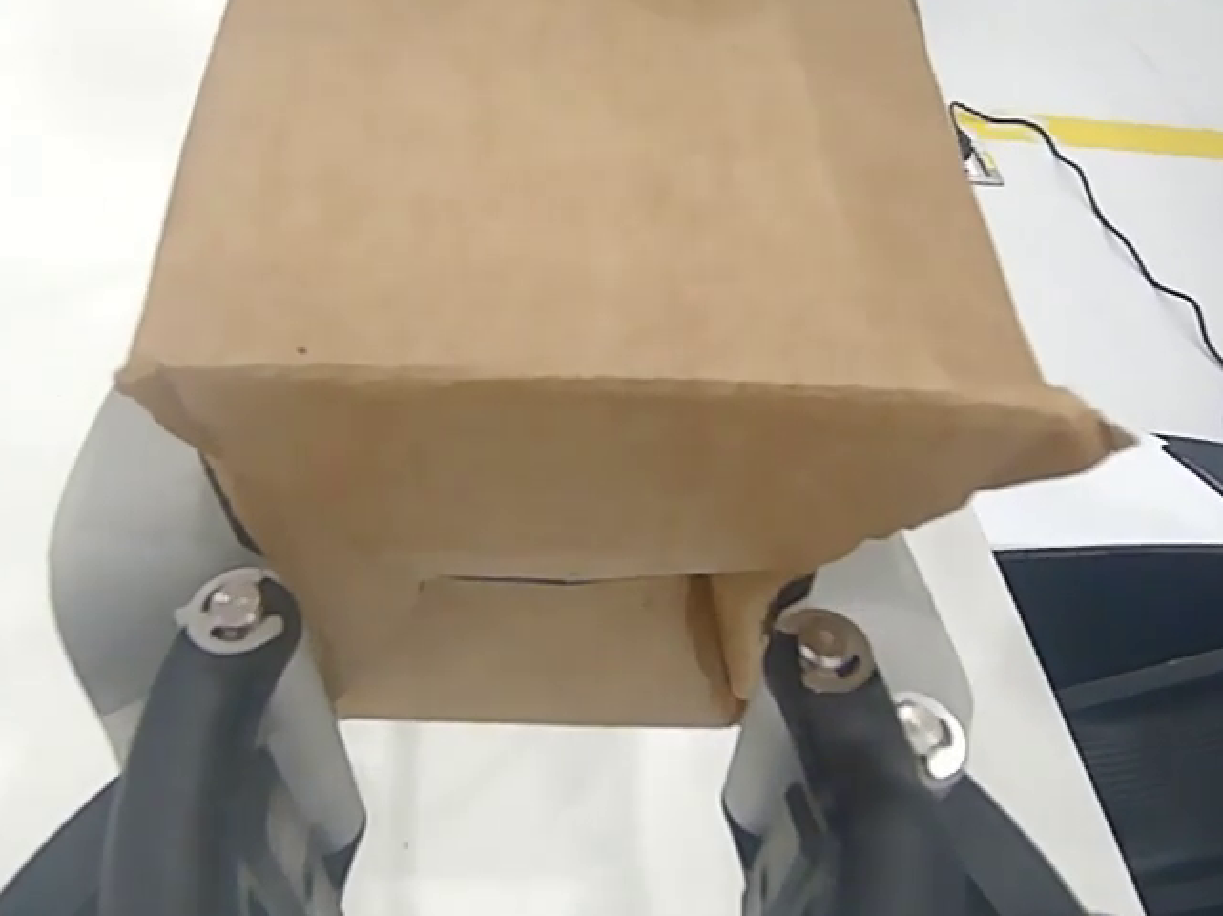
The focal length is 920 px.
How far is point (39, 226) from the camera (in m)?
0.39
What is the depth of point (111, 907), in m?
0.07
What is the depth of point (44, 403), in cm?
33.6
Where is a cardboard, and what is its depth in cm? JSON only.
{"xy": [579, 287], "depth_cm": 7.3}
